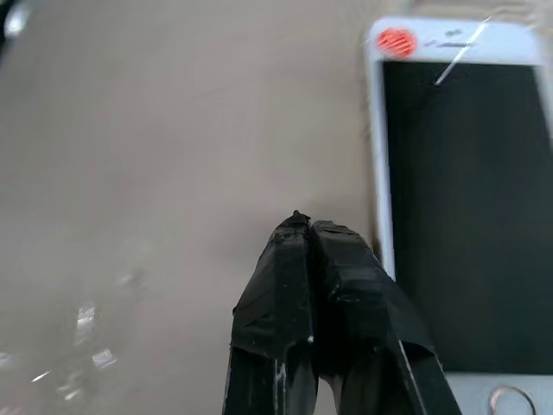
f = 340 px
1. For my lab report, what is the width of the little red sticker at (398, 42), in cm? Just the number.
1.4
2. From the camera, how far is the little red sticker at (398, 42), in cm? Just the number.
12.2
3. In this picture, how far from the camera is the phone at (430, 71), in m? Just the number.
0.119
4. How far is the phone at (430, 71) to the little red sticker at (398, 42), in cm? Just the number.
1.6
